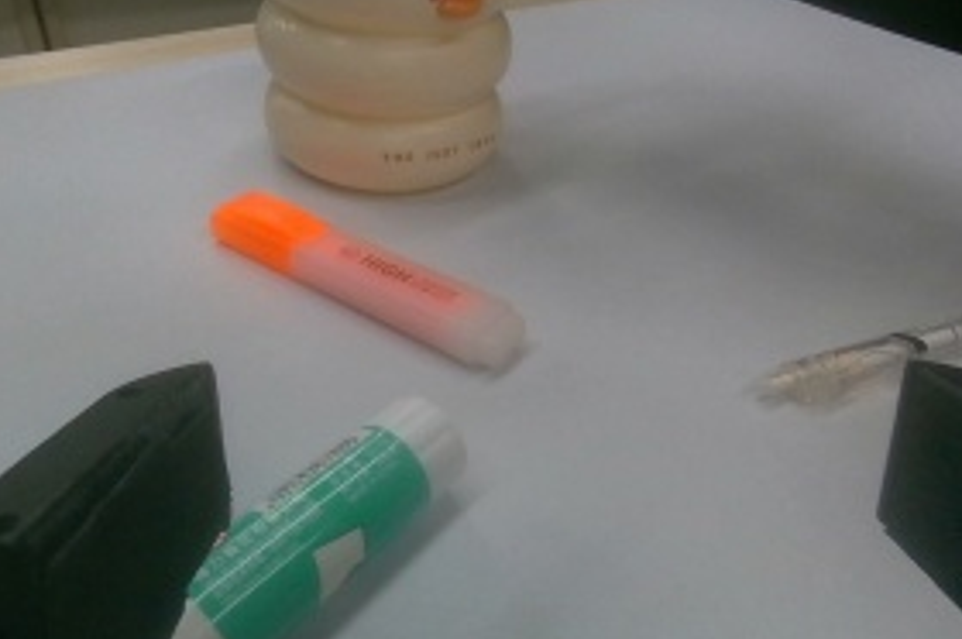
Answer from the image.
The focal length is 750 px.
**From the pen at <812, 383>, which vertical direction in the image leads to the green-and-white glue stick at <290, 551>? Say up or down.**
Down

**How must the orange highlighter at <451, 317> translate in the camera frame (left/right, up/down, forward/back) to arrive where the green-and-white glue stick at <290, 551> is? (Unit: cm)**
3.0 cm to the left / 5.0 cm down / 7.9 cm back

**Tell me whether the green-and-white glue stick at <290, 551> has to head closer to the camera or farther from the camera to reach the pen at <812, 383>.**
Farther

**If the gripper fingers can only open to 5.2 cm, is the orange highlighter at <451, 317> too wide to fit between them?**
No

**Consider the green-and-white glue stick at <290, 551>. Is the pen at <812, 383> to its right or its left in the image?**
Right

